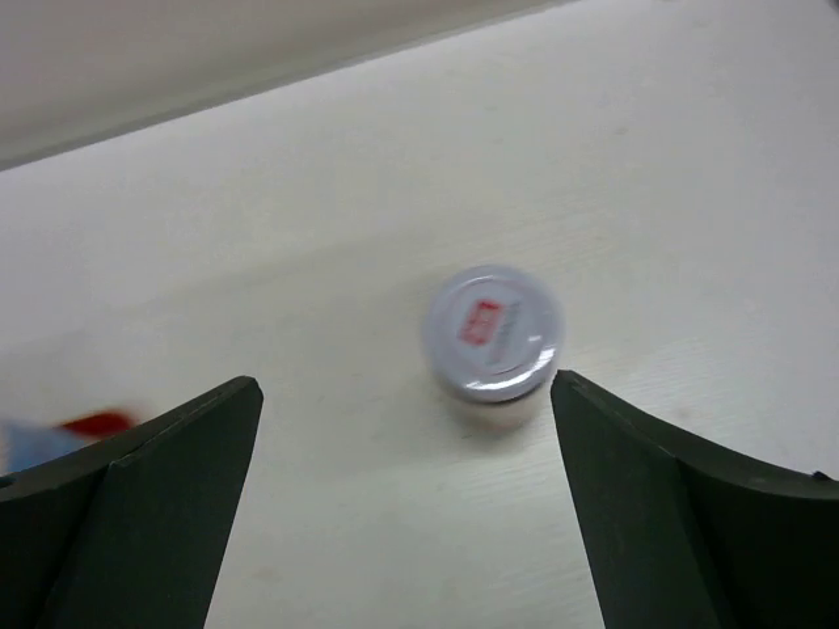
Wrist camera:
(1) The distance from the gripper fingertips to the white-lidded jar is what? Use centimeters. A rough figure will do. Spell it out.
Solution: Nine centimetres.
